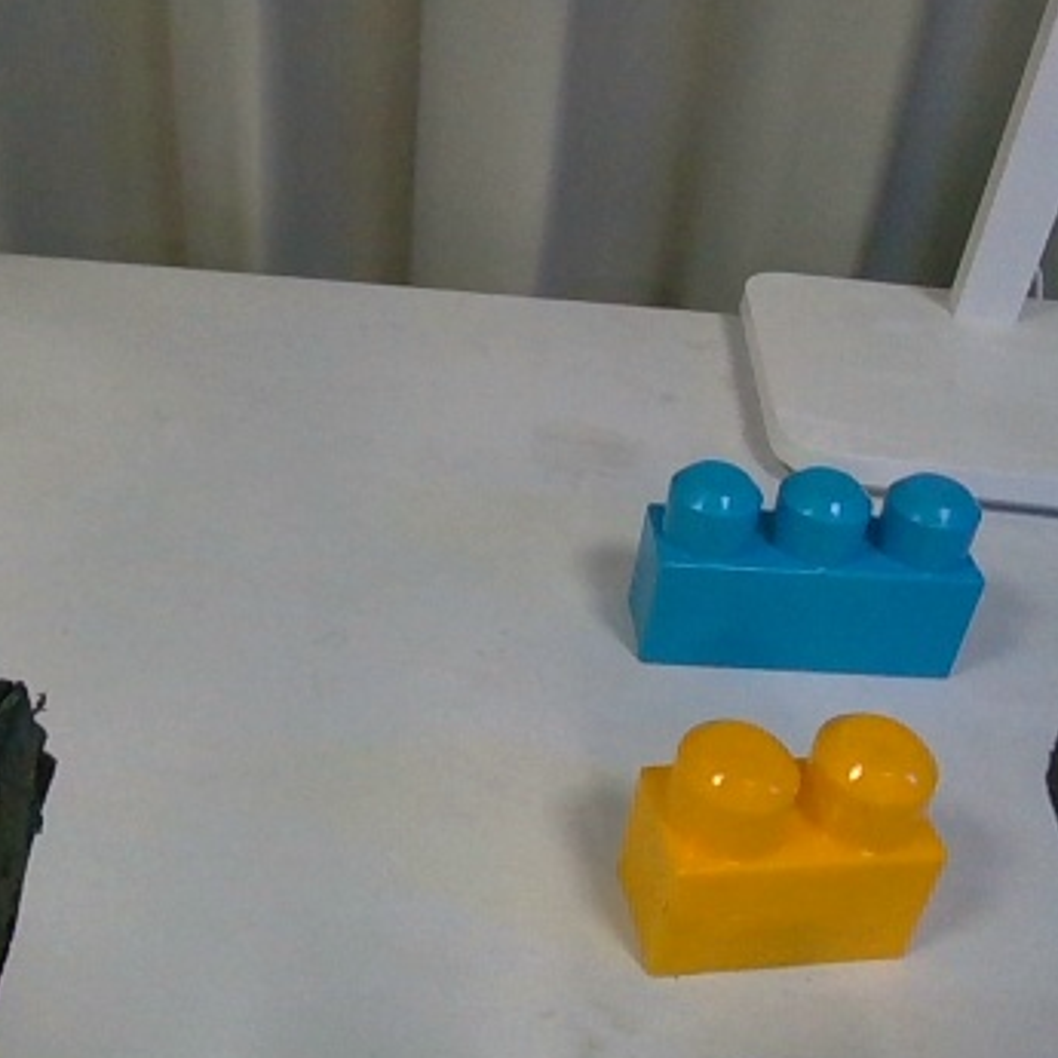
The real-world width of the yellow block is close to 7 cm.
Looking through the camera, the yellow block is about 27 cm away.
